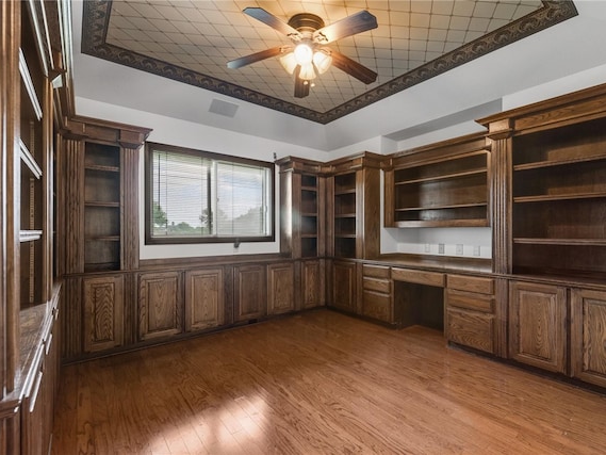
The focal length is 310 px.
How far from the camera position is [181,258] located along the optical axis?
400cm

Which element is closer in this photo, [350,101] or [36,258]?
[36,258]

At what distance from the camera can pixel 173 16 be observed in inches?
103

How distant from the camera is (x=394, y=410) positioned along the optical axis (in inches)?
85.7

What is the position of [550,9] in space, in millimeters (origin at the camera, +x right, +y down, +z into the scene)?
(1913, -1687, 2317)

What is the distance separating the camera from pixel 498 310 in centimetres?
288

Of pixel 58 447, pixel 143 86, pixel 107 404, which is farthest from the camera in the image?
pixel 143 86

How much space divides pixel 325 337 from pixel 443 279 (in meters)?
1.51

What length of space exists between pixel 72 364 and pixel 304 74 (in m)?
3.38

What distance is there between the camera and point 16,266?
93 centimetres

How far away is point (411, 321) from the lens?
4.13 m

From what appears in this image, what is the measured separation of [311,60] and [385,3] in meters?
0.71

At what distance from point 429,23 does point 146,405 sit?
3.76 meters

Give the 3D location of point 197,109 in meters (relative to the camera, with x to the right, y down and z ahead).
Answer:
(-1.30, -1.47, 3.96)

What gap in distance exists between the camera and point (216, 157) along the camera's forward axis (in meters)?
4.34

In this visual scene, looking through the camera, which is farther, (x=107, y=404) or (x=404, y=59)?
(x=404, y=59)

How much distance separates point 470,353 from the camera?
3.12m

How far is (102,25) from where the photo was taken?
2.70 metres

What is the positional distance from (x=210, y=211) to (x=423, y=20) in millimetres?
3236

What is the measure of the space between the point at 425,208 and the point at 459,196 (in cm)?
44

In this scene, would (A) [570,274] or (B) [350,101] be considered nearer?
(A) [570,274]

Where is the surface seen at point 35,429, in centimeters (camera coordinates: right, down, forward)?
(-103, 78, 126)

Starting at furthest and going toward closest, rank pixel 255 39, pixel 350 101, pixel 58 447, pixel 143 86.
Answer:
pixel 350 101 → pixel 143 86 → pixel 255 39 → pixel 58 447
